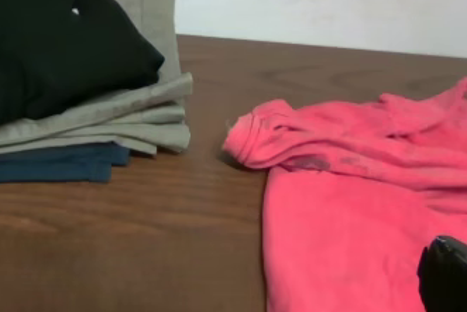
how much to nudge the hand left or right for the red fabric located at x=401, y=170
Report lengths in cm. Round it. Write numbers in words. right seventeen centimetres
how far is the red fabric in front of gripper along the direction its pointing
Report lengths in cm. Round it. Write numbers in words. twenty-seven centimetres
